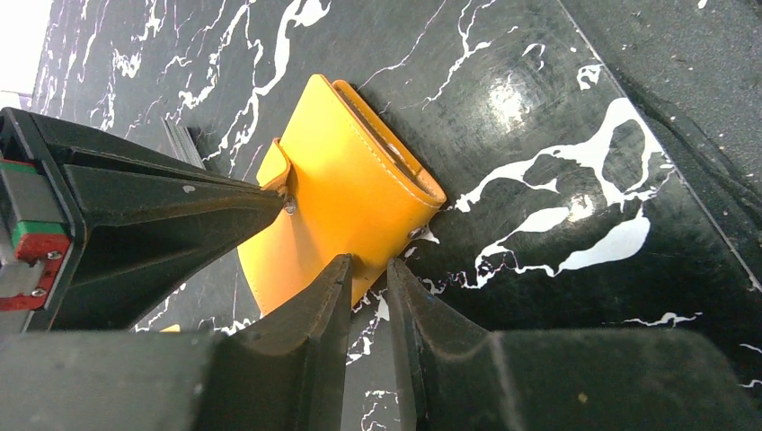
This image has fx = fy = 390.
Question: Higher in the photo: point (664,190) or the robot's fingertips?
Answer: point (664,190)

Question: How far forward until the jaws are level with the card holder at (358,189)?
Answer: 0.7 inches

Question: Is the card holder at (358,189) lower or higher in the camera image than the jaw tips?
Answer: higher

